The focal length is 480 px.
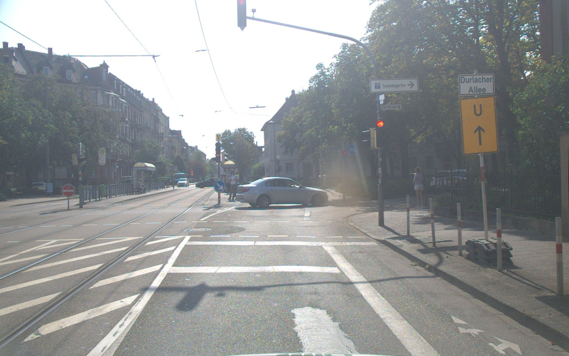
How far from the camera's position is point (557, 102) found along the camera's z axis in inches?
409

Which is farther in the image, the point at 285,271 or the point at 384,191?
the point at 384,191

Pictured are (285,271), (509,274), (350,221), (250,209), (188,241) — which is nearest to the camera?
(509,274)

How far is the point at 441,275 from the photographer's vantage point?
7678 mm

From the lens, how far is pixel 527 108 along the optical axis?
36.2ft

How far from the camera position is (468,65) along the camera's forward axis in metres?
22.2

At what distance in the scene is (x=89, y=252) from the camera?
1001cm

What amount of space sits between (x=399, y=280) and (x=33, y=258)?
717 centimetres

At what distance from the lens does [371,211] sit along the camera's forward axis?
2101 cm

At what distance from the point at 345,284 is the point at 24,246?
8533 millimetres

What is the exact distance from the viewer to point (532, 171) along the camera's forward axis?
38.3 ft

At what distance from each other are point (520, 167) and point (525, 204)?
0.88 meters

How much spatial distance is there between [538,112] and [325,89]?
23.4m

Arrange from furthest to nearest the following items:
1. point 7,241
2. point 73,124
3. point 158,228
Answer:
1. point 73,124
2. point 158,228
3. point 7,241

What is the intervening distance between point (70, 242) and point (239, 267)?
583 cm

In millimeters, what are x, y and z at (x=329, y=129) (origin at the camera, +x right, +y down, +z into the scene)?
(3110, -3322, 36497)

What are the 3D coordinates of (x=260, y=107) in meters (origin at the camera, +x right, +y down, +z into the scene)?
(-2.94, -6.57, 48.93)

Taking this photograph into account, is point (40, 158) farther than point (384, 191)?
Yes

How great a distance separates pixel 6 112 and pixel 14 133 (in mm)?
1740

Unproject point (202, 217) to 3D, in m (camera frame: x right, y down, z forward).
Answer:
(-3.31, 1.55, 18.35)

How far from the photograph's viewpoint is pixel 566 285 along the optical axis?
20.1ft

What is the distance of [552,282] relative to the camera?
20.6 ft

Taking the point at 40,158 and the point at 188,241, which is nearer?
the point at 188,241
